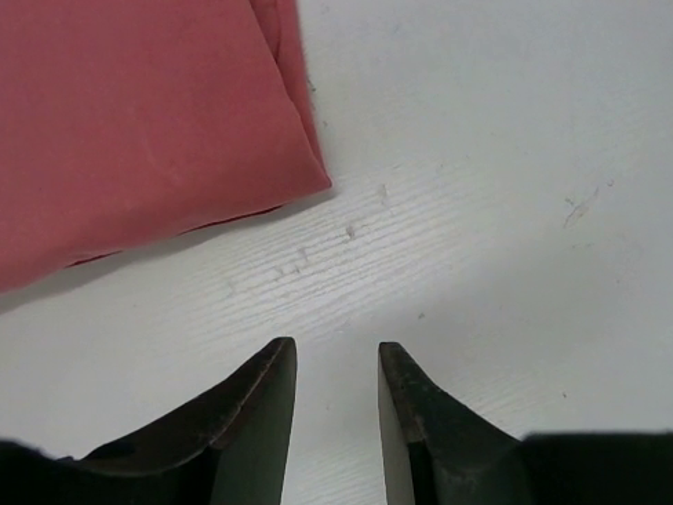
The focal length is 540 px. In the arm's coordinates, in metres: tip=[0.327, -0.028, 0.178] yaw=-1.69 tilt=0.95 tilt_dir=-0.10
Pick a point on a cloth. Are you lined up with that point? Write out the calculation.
Cloth: pixel (115, 98)
Going straight down, the gripper lands at: (354, 338)
Gap right in the picture ≈ -0.112 m
Gap up in the picture ≈ 0.114 m
Picture right, in the arm's axes = (cos(yaw), sin(yaw)) = (cos(-1.69), sin(-1.69)) = (-0.119, -0.993)
Picture up, in the arm's axes = (-sin(yaw), cos(yaw)) = (0.993, -0.119)
Move = gap right · picture right + gap up · picture up = -0.112 · (-0.119, -0.993) + 0.114 · (0.993, -0.119) = (0.127, 0.098) m
New position = tip + move = (0.327, -0.028) + (0.127, 0.098) = (0.454, 0.070) m
Length of the move = √(0.127² + 0.098²) = 0.160 m
Lined up (within 0.02 m)? 0.160 ≥ 0.02, so no
